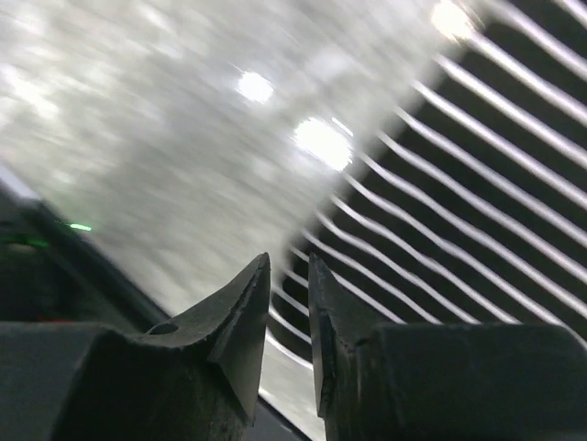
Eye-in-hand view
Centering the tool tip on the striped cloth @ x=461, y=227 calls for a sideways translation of 7 centimeters right.
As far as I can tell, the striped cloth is 14 centimeters from the camera.
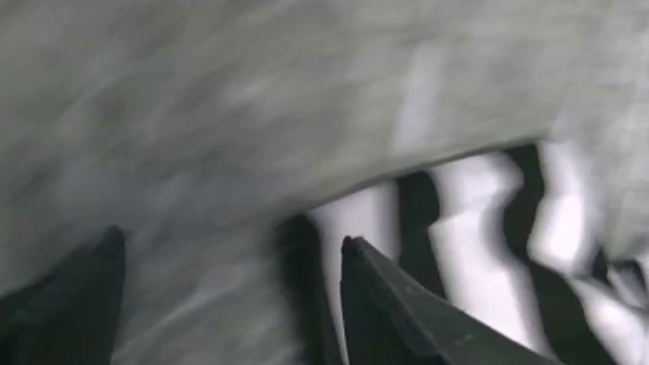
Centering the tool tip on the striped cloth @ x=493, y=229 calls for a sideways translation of 8 centimeters right.
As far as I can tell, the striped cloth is 21 centimeters from the camera.
